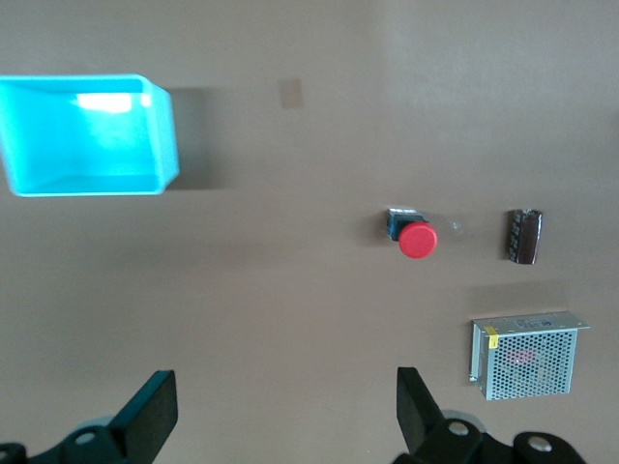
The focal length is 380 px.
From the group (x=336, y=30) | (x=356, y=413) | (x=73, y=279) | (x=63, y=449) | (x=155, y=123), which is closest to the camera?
(x=63, y=449)

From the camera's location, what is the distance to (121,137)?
41.3 centimetres

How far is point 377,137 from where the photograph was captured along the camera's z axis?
0.42m

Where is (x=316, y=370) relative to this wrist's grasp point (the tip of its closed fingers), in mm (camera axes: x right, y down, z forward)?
(16, 120, 344)

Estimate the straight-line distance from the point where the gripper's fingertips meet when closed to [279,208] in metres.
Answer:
0.29

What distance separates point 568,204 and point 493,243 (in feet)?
0.32

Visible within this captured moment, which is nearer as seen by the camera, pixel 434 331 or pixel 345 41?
pixel 345 41

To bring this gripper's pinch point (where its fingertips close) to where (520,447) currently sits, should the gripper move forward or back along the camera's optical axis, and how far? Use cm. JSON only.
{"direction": "back", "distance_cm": 6.9}

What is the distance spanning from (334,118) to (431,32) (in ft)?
0.43

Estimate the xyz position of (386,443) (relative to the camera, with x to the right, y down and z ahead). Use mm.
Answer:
(109, 306, 549)

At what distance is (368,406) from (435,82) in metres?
0.43

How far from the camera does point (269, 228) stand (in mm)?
447

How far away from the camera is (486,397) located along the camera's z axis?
485 millimetres

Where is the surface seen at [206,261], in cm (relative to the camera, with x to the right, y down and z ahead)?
(-13.0, 3.1, 45.8)

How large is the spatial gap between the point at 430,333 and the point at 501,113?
281mm

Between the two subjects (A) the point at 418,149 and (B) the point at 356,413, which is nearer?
(A) the point at 418,149

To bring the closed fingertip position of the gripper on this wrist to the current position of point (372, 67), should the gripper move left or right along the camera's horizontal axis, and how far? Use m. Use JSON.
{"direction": "right", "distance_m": 0.074}

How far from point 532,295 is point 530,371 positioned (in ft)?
0.32

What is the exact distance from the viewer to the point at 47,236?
0.45m

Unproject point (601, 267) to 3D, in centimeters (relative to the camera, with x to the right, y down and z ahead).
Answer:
(36.4, 3.9, 46.8)

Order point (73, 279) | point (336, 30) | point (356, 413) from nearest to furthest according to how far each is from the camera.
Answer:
point (336, 30), point (73, 279), point (356, 413)

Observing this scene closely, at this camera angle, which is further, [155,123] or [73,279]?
[73,279]

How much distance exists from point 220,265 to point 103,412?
28.8cm

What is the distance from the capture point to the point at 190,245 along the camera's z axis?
451mm

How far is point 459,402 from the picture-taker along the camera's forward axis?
1.734 ft

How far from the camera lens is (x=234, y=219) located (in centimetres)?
44.3

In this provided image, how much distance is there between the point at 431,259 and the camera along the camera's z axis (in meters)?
0.46
